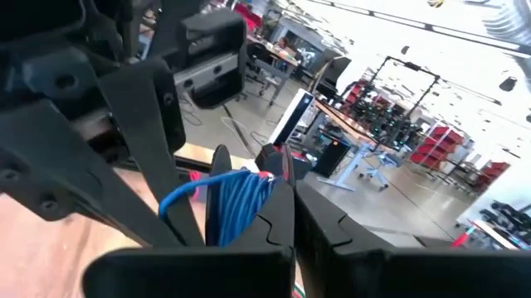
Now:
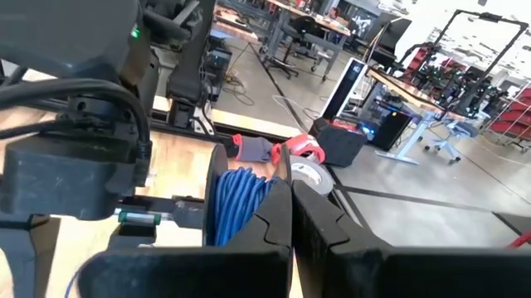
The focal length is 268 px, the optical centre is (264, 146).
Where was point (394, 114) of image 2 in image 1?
[335, 143]
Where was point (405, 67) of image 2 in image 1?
[344, 100]
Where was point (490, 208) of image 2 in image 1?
[411, 231]
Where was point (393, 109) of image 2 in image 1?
[334, 138]
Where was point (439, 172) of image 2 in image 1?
[371, 198]
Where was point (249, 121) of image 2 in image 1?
[205, 152]
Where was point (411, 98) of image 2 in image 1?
[350, 129]
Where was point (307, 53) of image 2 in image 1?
[255, 77]
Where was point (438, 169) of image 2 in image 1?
[370, 195]
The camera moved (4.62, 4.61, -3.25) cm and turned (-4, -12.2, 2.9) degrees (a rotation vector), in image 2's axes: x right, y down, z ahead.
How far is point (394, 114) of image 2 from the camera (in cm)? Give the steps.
In image 1: (335, 143)
Lens distortion: small
With the camera's turn undone = (335, 143) rotated by (4, 12.2, -2.9) degrees = (400, 118)
Shift in x = 400 - 394 = 6 px, too small to triangulate
Depth: about 316.6 cm
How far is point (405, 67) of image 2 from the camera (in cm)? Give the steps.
In image 1: (344, 100)
Lens distortion: small
With the camera's turn undone = (344, 100) rotated by (4, 12.2, -2.9) degrees = (410, 69)
Shift in x = 410 - 405 = 5 px, too small to triangulate
Depth: about 351.6 cm
